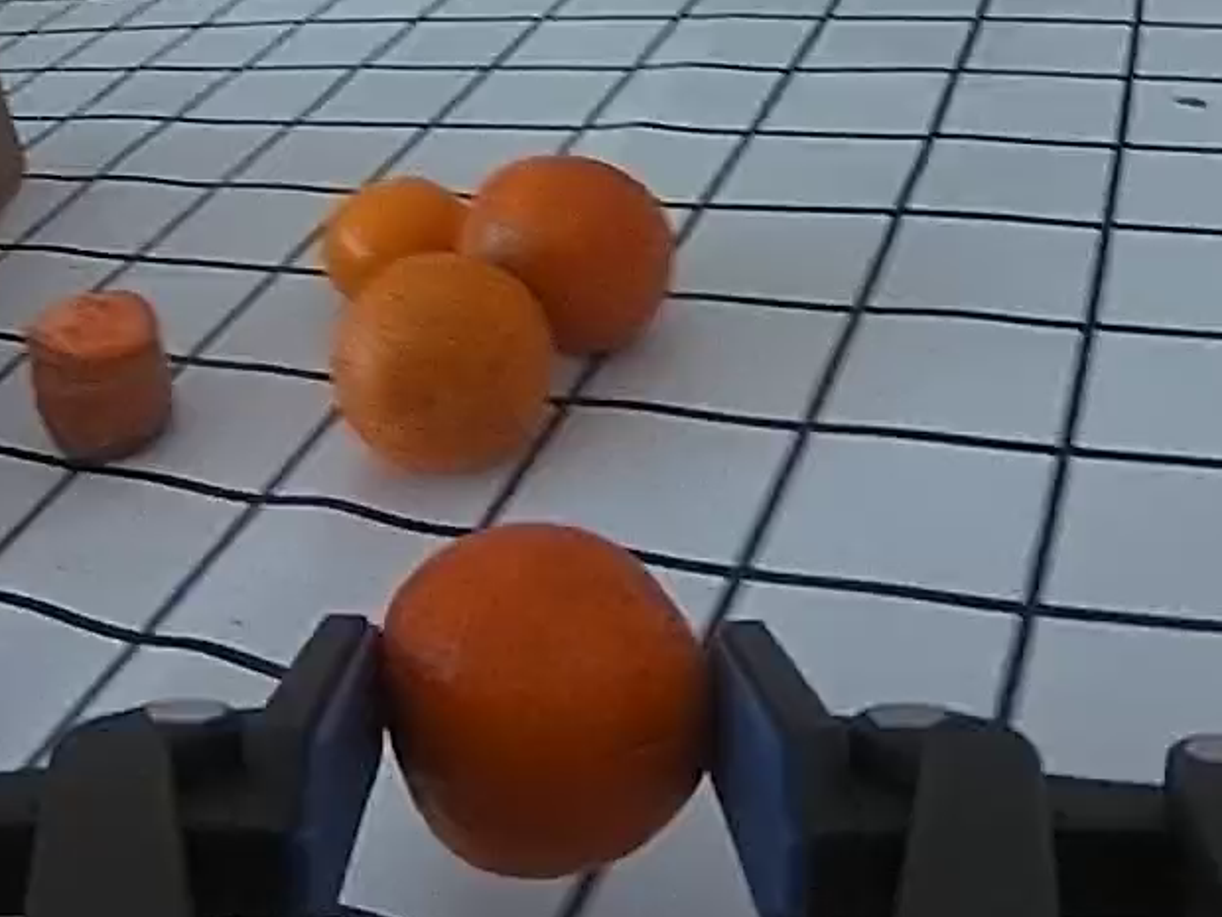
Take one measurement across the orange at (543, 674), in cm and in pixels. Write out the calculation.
Physical size ≈ 3.3 cm
Opposite edges: (525, 524), (569, 877)
Size in the image = √((569 - 525)² + (877 - 524)²) = 356 px
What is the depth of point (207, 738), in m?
0.098
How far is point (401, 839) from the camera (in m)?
0.194
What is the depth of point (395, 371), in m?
0.252
